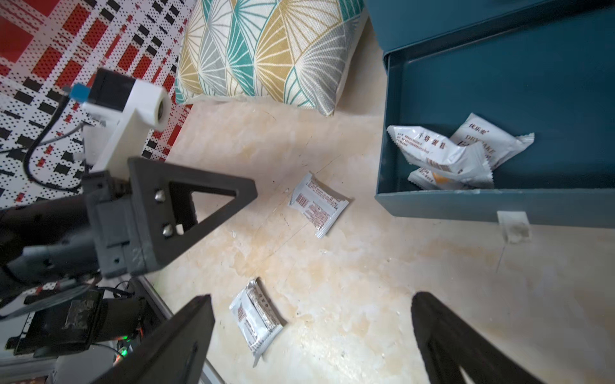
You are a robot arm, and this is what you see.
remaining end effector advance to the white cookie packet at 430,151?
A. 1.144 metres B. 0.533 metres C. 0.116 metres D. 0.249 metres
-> C
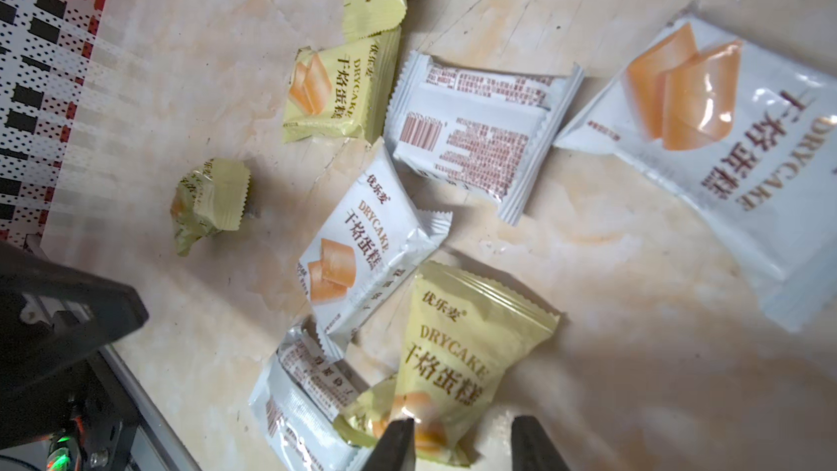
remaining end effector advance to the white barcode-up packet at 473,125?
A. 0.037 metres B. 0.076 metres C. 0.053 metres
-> B
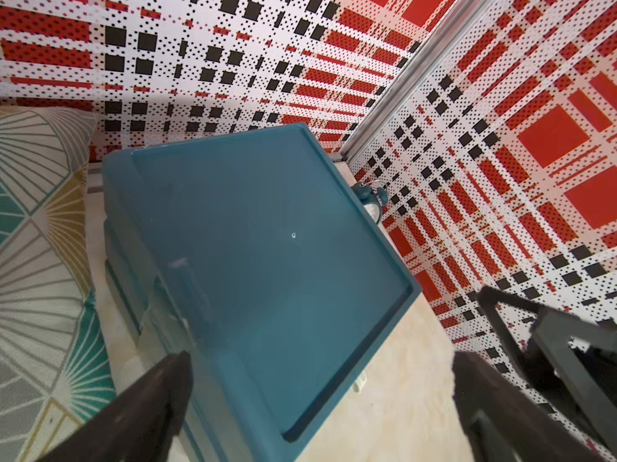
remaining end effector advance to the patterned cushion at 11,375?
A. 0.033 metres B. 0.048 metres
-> B
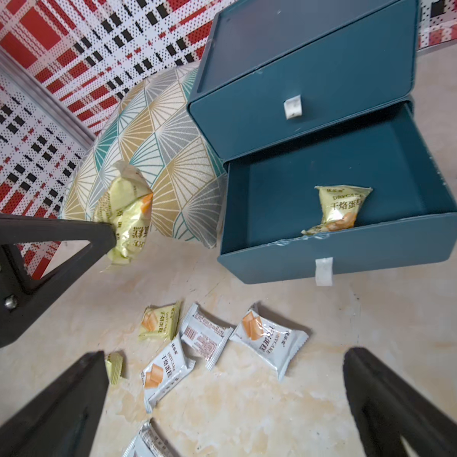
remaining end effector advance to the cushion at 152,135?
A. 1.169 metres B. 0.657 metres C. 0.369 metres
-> C
